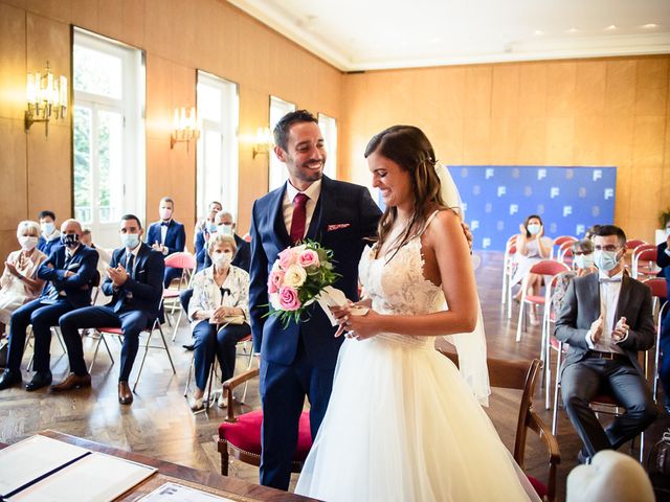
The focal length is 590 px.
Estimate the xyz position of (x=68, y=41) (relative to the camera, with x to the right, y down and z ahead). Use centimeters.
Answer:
(-343, -270, 754)

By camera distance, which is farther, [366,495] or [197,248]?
[197,248]

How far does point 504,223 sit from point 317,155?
13991 millimetres

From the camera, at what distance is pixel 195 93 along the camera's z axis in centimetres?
1028

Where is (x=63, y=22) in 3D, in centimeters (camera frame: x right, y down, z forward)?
(-346, -291, 746)

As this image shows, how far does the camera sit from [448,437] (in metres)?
1.89

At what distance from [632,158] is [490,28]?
4.99 meters

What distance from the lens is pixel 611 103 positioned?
14.9 m

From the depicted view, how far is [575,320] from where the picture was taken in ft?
13.5

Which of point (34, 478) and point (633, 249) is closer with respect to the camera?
point (34, 478)

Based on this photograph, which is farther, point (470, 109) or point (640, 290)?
point (470, 109)

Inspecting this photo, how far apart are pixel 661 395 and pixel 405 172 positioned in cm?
443

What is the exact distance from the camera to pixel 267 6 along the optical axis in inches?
472

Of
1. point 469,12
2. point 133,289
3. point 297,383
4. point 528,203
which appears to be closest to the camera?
point 297,383

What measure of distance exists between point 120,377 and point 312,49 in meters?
11.8

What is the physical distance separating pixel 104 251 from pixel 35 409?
269 centimetres

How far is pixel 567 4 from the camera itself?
1207 centimetres

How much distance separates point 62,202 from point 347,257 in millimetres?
6338

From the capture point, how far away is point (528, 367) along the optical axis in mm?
2488

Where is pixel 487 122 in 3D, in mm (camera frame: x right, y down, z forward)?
(4164, -3506, 16016)

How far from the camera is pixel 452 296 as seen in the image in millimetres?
1913

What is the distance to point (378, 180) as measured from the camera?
2.06m

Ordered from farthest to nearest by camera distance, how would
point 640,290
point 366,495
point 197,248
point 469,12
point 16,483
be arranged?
point 469,12
point 197,248
point 640,290
point 366,495
point 16,483
